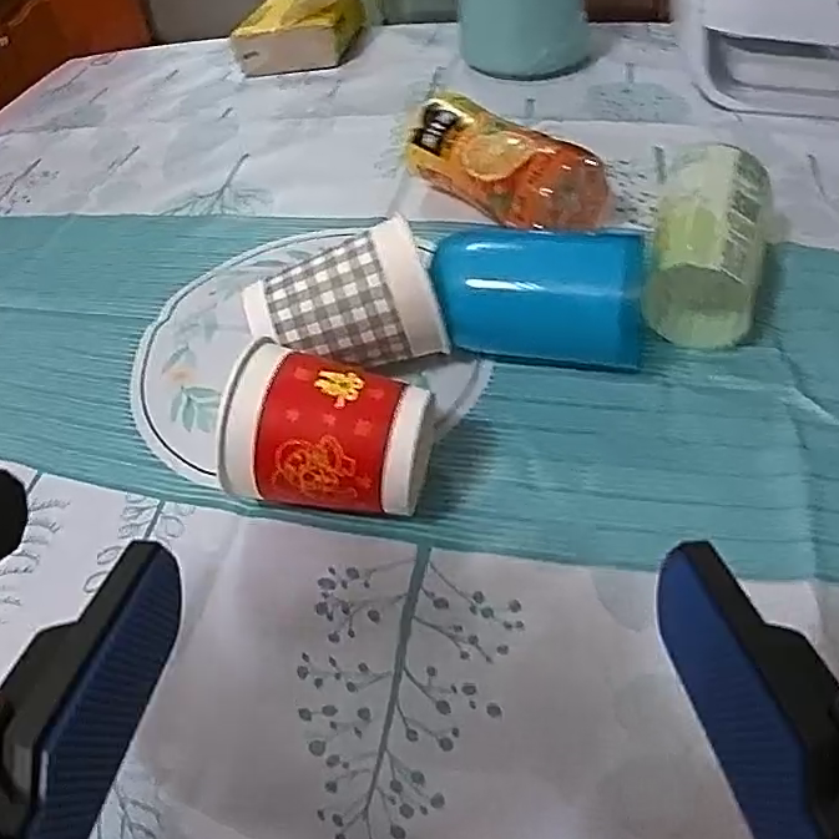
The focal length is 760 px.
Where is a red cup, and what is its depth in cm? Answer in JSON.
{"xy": [327, 433], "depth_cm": 29.1}
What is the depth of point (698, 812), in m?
0.21
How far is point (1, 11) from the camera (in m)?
1.53
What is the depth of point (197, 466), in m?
0.35
